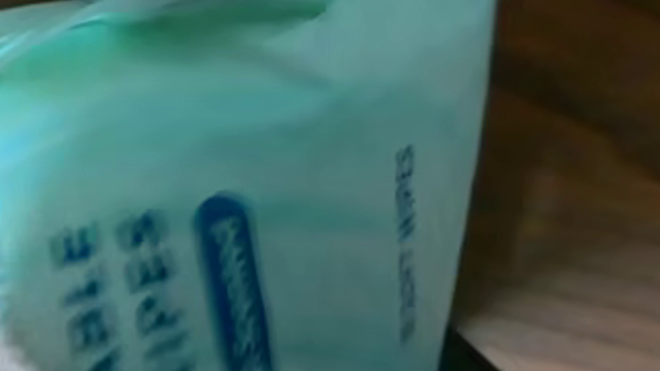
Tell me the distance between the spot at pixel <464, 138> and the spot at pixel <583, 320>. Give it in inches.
approximately 1.7 inches
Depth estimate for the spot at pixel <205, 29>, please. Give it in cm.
approximately 6.2 centimeters
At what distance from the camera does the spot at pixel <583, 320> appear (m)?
approximately 0.103 meters
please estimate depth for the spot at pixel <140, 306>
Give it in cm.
approximately 6.1 centimeters
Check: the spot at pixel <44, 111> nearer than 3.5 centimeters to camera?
no
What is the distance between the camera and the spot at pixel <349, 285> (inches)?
approximately 2.8 inches
